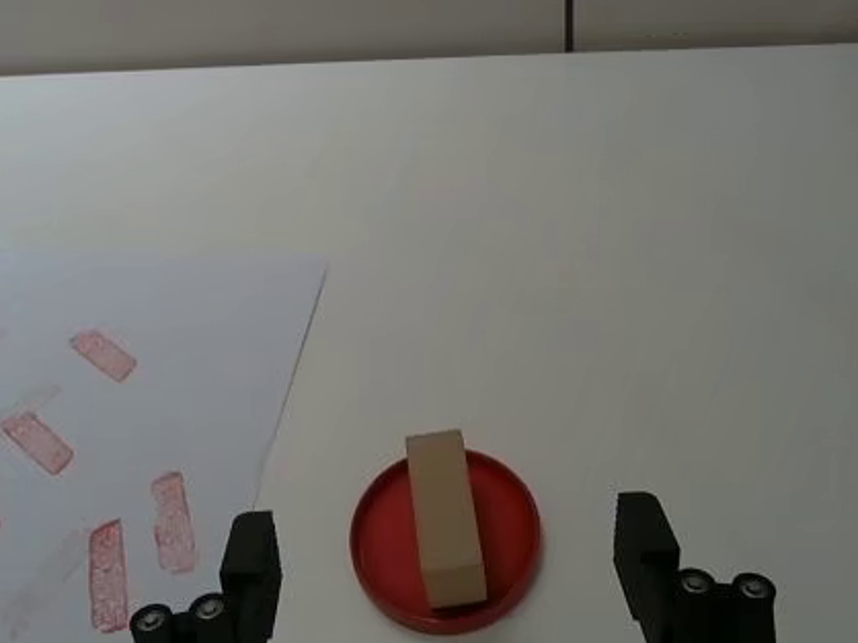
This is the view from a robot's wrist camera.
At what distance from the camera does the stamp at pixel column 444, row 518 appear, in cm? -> Approx. 23.8 centimeters.
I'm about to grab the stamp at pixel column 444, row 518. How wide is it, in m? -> Approx. 0.017 meters.
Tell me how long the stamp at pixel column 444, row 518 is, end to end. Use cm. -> Approx. 5.3 centimeters.
